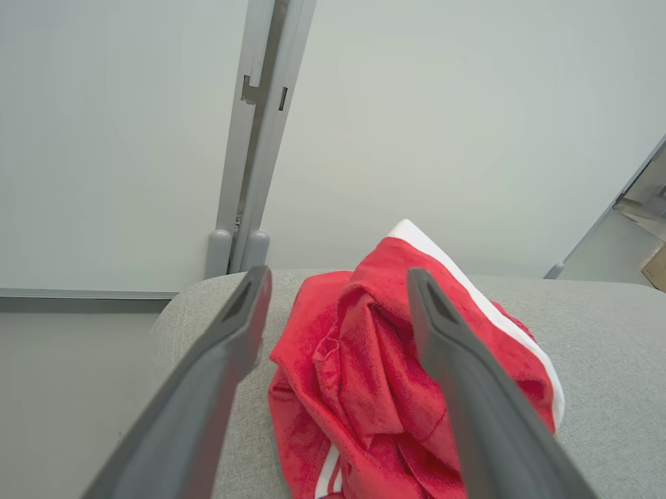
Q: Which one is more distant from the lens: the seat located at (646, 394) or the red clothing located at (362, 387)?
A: seat
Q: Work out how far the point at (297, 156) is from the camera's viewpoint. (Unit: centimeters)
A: 59.1
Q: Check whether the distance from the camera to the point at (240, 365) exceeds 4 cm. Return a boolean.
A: True
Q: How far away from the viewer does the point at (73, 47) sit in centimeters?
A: 40.5
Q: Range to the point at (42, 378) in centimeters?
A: 52.9
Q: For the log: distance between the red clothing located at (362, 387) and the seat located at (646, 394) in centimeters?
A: 43.2
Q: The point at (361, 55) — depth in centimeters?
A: 52.3
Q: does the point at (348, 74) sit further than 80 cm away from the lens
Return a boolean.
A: False
